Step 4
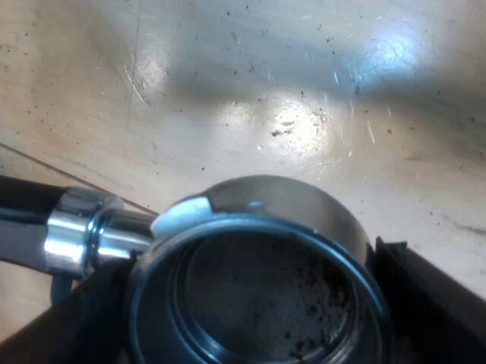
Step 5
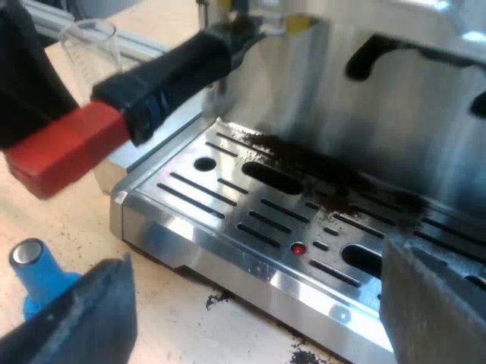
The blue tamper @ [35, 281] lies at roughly 12.3 in from the camera.
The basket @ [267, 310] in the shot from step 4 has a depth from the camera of 5.1 in.
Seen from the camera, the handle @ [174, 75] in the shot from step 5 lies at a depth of 9.3 in.
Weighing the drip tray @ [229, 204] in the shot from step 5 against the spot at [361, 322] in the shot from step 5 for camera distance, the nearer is the spot at [361, 322] in the shot from step 5.
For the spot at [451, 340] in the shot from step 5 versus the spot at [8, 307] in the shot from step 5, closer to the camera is the spot at [451, 340] in the shot from step 5.
